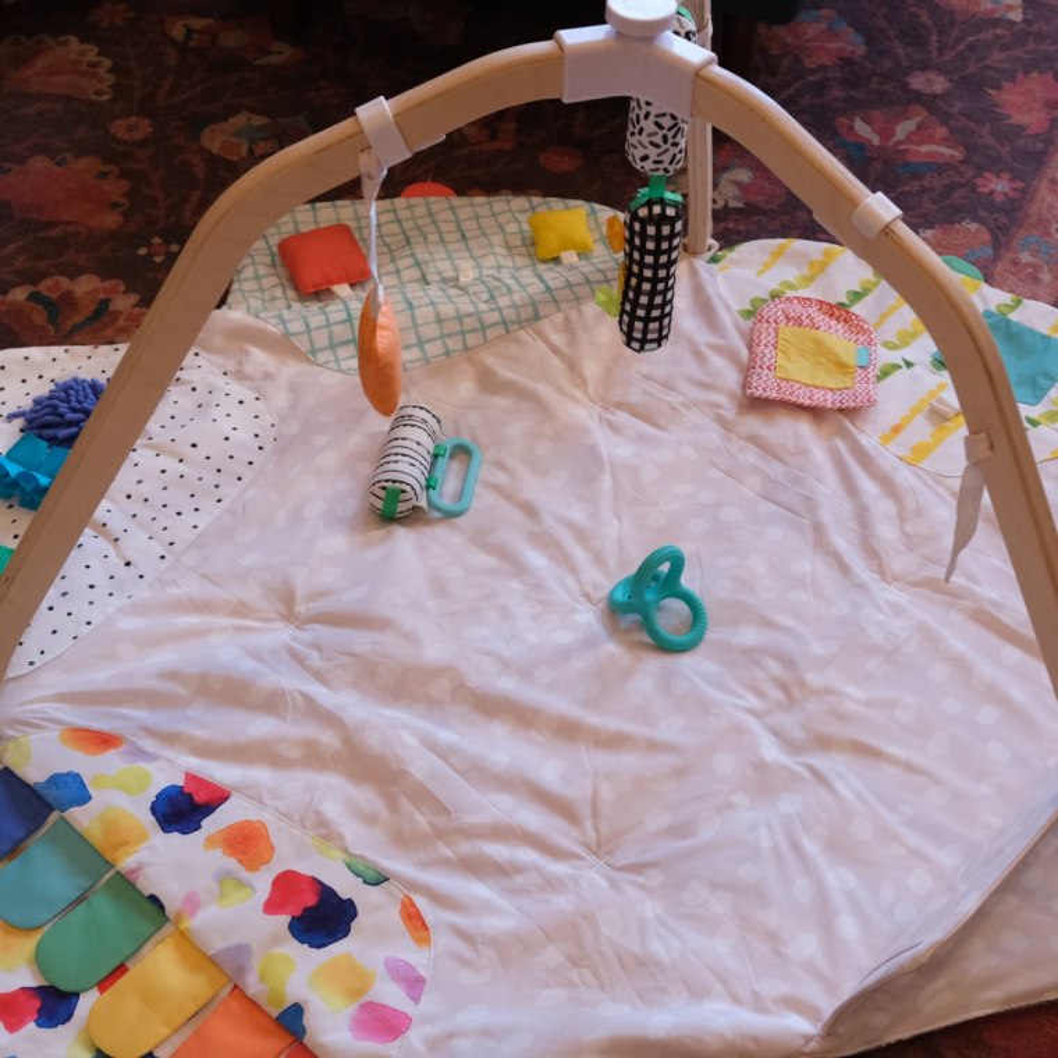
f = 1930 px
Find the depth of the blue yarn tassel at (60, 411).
184.1cm
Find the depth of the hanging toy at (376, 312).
140.7cm
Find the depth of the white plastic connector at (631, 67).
137.7cm
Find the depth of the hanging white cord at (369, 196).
139.9cm
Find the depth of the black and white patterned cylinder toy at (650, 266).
159.7cm
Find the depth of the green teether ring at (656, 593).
168.2cm
